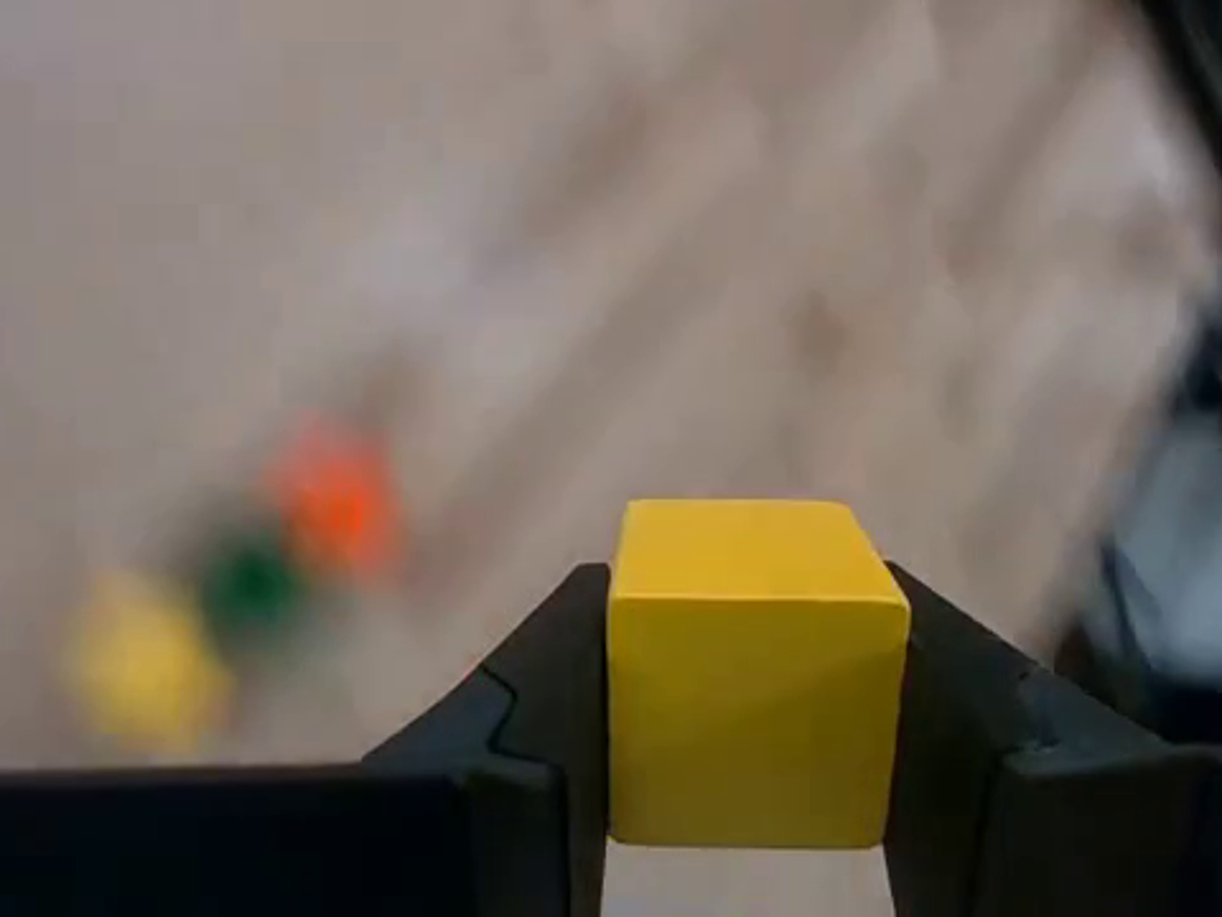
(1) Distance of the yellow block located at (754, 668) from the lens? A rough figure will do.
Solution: 8 centimetres
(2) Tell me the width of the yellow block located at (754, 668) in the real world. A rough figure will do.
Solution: 3 centimetres
